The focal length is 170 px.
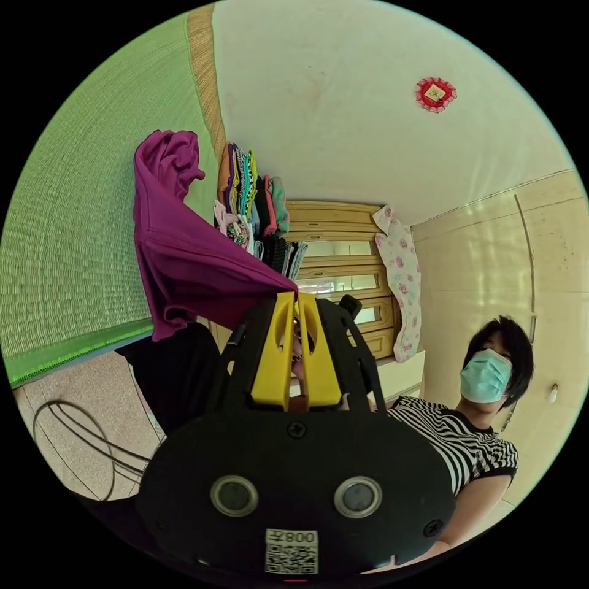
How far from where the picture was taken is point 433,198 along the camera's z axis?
1728 mm

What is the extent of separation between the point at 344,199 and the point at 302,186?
2.129 feet

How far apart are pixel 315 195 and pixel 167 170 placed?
6.090 ft

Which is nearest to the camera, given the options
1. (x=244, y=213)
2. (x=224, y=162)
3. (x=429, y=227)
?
(x=224, y=162)

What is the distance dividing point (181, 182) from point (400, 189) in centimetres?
227.1

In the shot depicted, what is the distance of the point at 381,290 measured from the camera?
82.70 inches

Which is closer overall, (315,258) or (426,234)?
(315,258)

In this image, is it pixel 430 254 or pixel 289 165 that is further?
pixel 430 254

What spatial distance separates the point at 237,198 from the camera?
0.859 metres

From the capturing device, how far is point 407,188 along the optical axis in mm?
1565

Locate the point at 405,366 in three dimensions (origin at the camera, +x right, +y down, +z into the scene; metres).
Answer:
(1.564, 0.963, 2.093)

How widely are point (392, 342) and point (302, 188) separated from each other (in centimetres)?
224.2

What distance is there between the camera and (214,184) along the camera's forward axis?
0.699m

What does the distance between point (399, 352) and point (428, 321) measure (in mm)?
1468

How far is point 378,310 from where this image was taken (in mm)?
2108

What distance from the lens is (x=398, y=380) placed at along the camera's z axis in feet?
6.835

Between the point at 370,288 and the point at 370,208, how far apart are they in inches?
42.15

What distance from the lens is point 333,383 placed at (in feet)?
0.219

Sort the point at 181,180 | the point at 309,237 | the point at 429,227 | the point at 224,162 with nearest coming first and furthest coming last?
the point at 181,180 < the point at 224,162 < the point at 309,237 < the point at 429,227

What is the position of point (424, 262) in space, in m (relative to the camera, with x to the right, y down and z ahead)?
(2.528, -0.736, 2.827)

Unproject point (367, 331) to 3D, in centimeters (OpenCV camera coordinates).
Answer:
(89.6, 39.7, 207.9)

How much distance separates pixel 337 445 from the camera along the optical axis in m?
0.042

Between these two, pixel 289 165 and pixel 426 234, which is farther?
pixel 426 234
